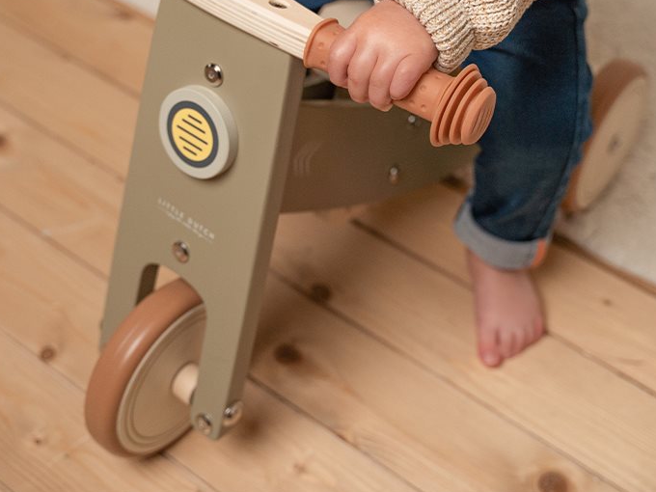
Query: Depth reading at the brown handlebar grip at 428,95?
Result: ~0.925 m.
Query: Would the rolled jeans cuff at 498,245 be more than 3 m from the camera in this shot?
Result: No.
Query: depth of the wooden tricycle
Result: ~1.014 m.
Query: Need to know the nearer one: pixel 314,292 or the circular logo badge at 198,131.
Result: The circular logo badge at 198,131.
